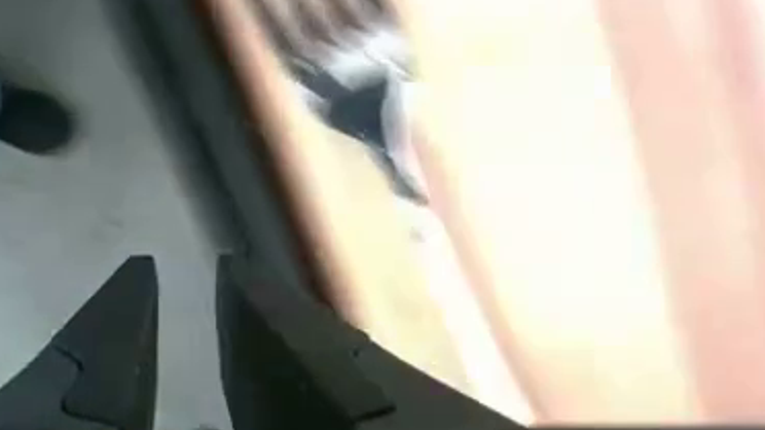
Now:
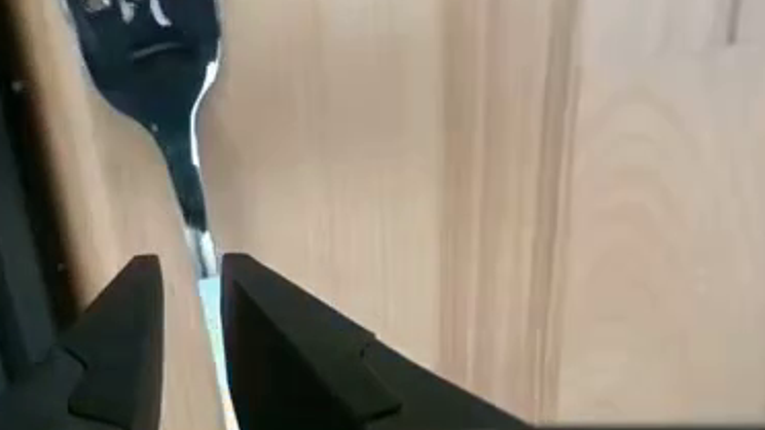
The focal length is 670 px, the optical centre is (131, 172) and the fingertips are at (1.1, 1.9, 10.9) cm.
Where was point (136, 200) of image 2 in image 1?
[364, 200]
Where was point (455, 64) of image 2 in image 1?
[624, 40]
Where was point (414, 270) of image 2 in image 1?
[622, 215]
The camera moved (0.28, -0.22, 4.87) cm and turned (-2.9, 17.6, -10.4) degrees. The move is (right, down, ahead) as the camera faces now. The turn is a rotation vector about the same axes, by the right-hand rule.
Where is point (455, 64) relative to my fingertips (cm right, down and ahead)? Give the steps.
In image 1: (624, 40)
Lens distortion: small
Corrected for the turn = (624, 40) rotated by (2.9, -17.6, 10.4) degrees = (377, 89)
Disparity in x = 377 - 455 = -78 px
Pixels from centre = 377 - 131 = 246 px
Depth = (focal length * move right - pixels from centre * move ahead) / disparity = (670 * 0.28 - 246 * 4.87) / (-78) = (187.6 - 1198.02) / (-78) = -1010.42 / (-78) = 13.0 cm
Right of the camera = (x - centre x) * depth / focal length = (455 - 131) * 13.0 / 670 = 6.3 cm
Down from the camera = (y - centre y) * depth / focal length = (64 - 172) * 13.0 / 670 = -2.1 cm
From the fingertips = (right, down, depth) - fingertips = (6.3, -2.1, 13.0) - (1.1, 1.9, 10.9) = (5.2, -4.0, 2.1) cm
If I closed now, would that point be between the fingertips? no
